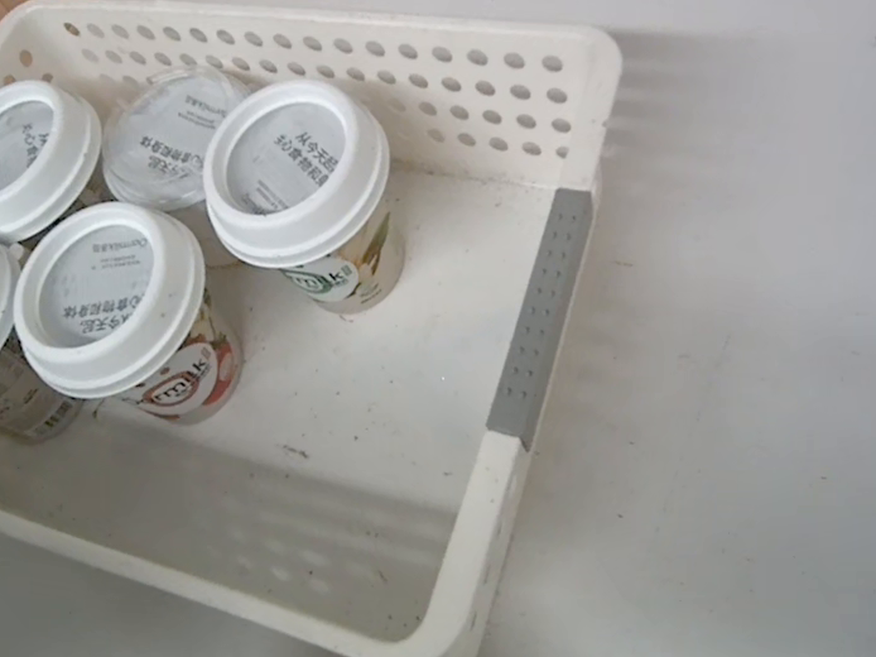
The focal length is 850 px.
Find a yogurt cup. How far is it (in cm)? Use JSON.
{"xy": [120, 329], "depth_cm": 29.9}
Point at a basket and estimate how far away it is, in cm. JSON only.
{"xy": [322, 513], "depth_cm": 33.2}
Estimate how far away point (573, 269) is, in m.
0.263
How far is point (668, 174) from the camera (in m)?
0.364
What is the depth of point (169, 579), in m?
0.247
